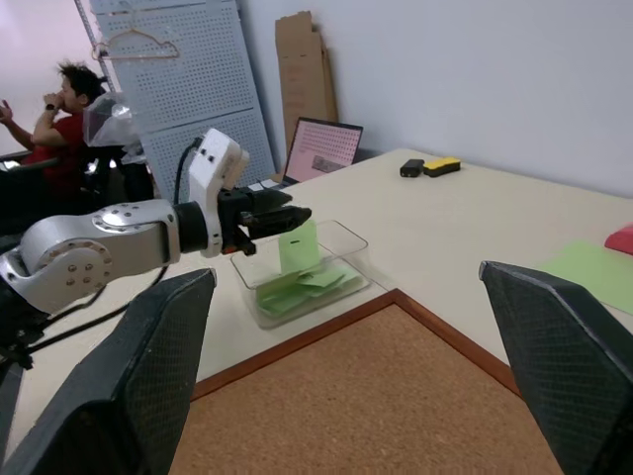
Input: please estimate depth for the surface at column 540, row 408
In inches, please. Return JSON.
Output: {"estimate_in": 3.0}
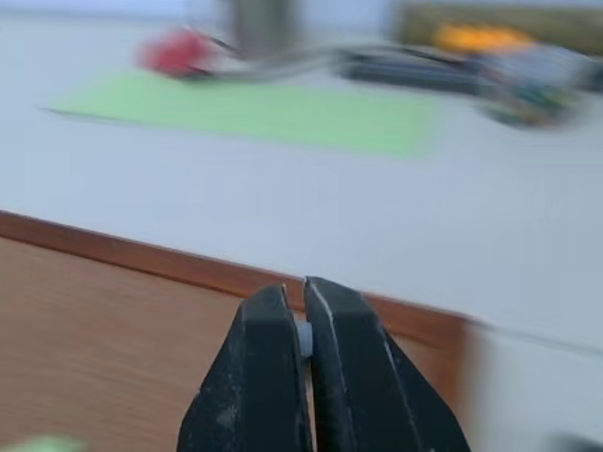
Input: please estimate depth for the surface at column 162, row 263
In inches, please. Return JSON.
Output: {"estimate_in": 9.7}
